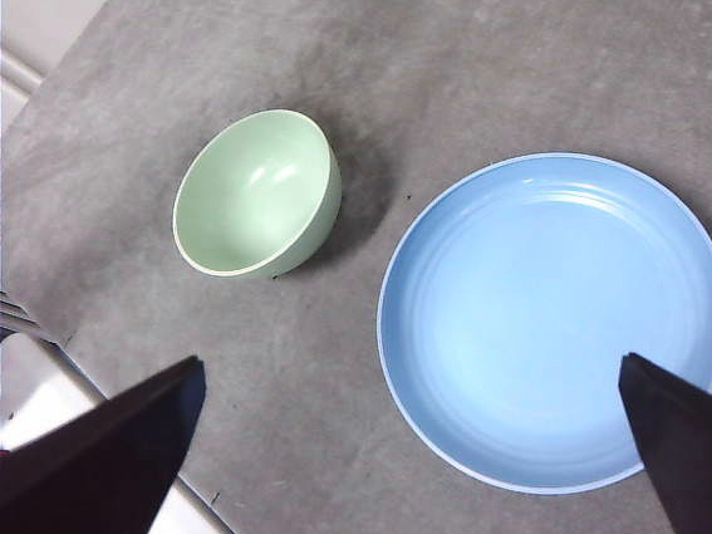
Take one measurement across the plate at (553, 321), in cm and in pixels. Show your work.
Real size ≈ 19.7 cm
Opposite edges: (430, 446), (672, 192)
Apparent size = √((672 − 430)² + (446 − 192)²) = 351 px
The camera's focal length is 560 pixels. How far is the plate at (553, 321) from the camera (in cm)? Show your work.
Distance from the camera = focal length × real size / apparent size = 560 × 19.7 / 351 = 31.4 cm
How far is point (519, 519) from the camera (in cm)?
31.0
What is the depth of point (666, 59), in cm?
38.5
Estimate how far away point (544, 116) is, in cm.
40.4
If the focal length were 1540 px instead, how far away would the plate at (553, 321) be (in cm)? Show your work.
Distance from the camera = focal length × real size / apparent size = 1540 × 19.7 / 351 = 86.4 cm
